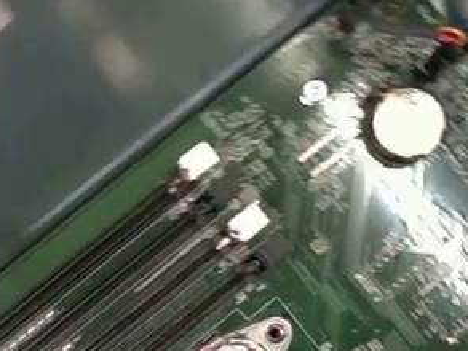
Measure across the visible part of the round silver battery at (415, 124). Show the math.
Real span: about 2.4 cm
Endpoints: (360, 135), (446, 118)
Span in the image = sqrt((446 - 360)^2 + (135 - 118)^2) = 88 px
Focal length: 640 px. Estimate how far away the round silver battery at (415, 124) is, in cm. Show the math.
Depth = focal length * real span / span in the image = 640 * 2.4 / 88 = 17.5 cm
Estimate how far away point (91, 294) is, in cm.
17.7
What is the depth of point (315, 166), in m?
0.182
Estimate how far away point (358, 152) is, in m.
0.182
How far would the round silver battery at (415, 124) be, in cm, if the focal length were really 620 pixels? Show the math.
Depth = focal length * real span / span in the image = 620 * 2.4 / 88 = 16.9 cm
